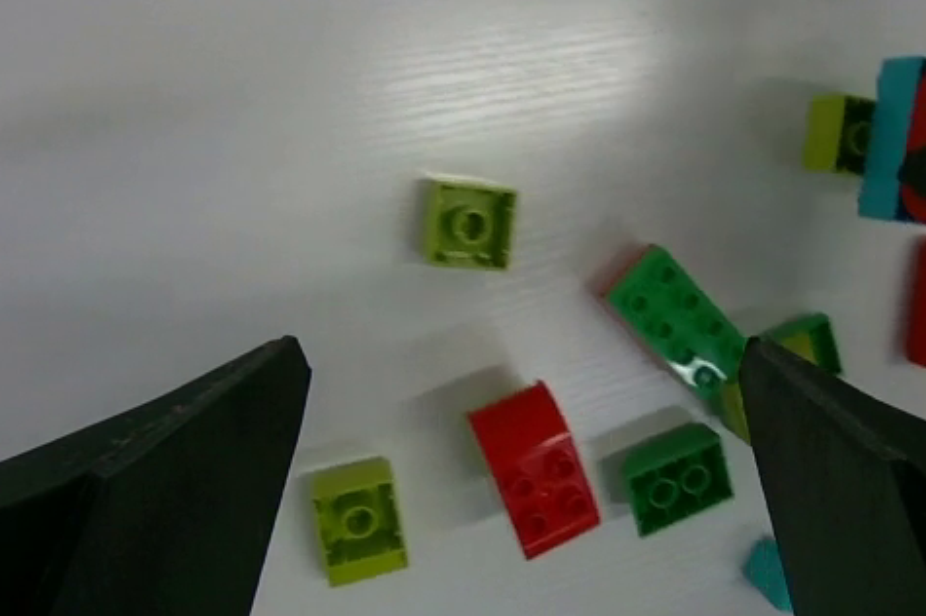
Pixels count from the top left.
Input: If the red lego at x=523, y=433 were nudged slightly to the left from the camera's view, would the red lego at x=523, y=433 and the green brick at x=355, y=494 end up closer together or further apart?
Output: closer together
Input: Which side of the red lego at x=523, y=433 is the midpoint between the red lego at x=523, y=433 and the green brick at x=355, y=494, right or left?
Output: left
